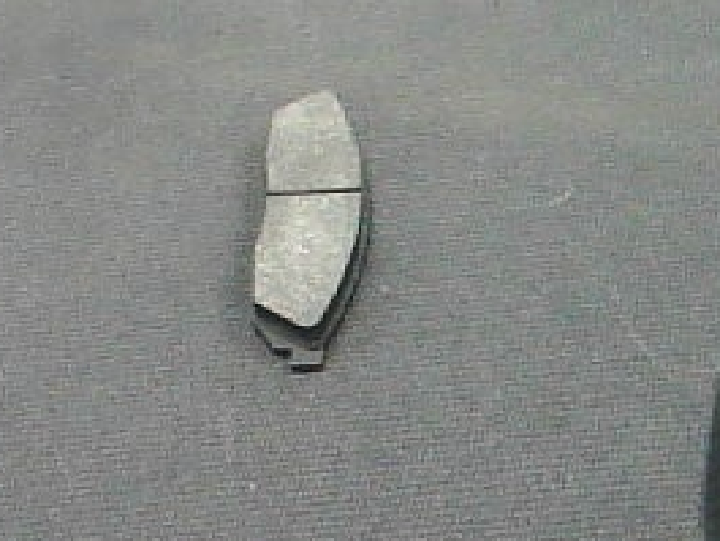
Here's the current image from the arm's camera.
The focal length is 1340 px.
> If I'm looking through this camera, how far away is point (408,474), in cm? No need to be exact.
39
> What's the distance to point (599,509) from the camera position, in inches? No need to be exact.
15
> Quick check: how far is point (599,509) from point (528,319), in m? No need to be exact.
0.06
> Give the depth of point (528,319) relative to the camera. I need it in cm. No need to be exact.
42
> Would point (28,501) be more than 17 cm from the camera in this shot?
Yes.
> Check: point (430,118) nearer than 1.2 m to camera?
Yes.
